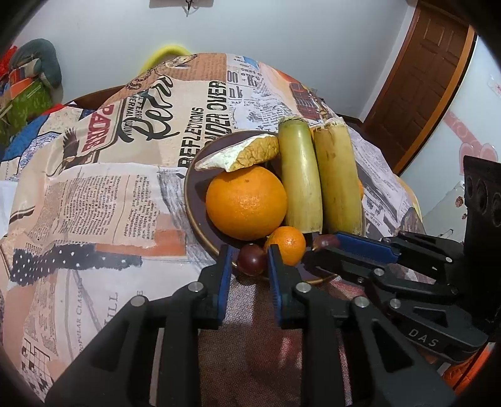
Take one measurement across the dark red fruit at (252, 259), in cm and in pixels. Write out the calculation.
Physical size ≈ 2.2 cm
Endpoints: (252, 244), (252, 276)
Size in pixels = 276 − 244 = 32 px
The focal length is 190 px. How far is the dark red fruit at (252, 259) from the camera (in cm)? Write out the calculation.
Distance from the camera = focal length × physical size ÷ size in pixels = 190 × 2.2 ÷ 32 = 13.1 cm
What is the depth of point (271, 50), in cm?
111.7
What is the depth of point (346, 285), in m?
0.147
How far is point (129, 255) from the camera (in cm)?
12.2
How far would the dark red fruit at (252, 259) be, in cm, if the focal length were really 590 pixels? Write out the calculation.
Distance from the camera = focal length × physical size ÷ size in pixels = 590 × 2.2 ÷ 32 = 40.6 cm
